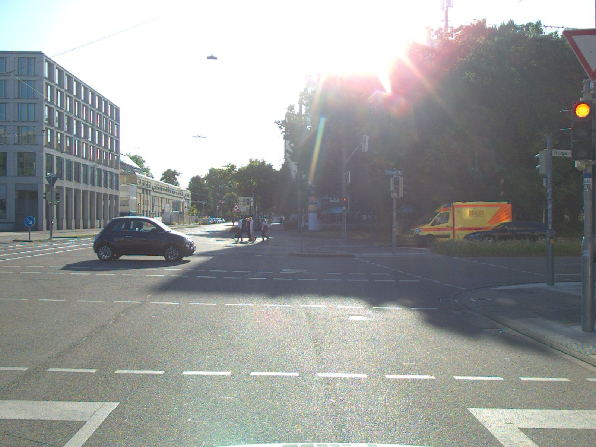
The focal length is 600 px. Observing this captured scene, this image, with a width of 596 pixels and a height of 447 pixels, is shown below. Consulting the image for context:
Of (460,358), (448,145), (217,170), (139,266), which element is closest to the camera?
(460,358)

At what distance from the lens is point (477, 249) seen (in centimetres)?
2476

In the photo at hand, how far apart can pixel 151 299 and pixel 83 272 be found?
5.99 metres

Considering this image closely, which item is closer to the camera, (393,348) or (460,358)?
(460,358)

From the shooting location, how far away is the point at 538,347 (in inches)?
309

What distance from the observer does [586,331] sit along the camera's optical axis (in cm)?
864

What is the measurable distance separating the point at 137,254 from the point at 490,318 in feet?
46.1

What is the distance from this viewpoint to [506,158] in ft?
144

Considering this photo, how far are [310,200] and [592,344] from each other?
2320 inches

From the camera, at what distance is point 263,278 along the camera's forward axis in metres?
16.3

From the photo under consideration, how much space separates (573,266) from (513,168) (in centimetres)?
2480

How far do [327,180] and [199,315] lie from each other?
36624 mm

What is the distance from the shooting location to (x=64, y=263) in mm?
20041

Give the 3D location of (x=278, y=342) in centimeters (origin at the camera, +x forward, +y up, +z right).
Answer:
(785, -148, -26)

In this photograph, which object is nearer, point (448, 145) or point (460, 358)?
point (460, 358)

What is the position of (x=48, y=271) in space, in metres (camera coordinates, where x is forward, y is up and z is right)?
(16.98, -1.29, -7.05)

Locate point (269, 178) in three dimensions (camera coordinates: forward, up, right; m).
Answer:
(76.58, 5.40, -3.57)

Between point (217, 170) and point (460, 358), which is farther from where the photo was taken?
point (217, 170)

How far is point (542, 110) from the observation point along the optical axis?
43.1 metres

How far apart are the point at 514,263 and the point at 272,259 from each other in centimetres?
869

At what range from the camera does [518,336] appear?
8636mm

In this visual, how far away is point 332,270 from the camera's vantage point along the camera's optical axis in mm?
18942

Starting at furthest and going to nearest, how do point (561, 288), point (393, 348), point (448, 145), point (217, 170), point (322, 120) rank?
point (217, 170), point (322, 120), point (448, 145), point (561, 288), point (393, 348)
